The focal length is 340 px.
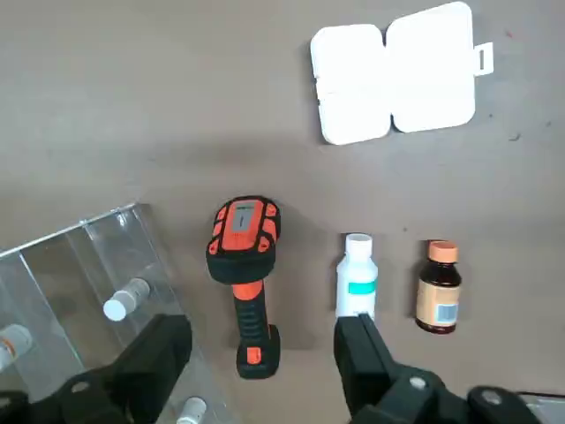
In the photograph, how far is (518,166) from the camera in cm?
36.8

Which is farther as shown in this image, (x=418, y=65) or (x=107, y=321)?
(x=107, y=321)

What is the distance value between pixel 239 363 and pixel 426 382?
12.39 inches

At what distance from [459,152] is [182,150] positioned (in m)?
0.31

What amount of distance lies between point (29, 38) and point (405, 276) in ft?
1.66

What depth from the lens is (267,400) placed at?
0.47 meters

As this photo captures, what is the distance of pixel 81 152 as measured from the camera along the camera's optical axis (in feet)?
1.32

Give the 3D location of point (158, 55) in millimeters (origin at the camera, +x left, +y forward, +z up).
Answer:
(138, 368, 174)

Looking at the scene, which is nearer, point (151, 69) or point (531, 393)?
point (151, 69)

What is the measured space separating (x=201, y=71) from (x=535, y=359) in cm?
52.8

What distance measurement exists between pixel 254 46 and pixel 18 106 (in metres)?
0.29

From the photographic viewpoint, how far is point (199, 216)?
1.354 feet

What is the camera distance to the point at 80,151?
1.325 feet

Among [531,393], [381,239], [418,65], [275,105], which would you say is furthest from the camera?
[531,393]

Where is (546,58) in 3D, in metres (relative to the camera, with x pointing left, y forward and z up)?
(-0.262, 0.340, 0.157)

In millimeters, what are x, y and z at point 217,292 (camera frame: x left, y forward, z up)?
(87, 437, -99)

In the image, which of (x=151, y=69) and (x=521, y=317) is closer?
(x=151, y=69)

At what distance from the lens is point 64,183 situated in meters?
0.42

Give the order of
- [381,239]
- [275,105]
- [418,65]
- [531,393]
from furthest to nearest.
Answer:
[531,393] > [381,239] > [275,105] > [418,65]

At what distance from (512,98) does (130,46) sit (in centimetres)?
41.0

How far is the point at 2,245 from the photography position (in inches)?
17.41

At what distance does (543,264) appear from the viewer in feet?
1.29

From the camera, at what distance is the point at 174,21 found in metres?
0.36
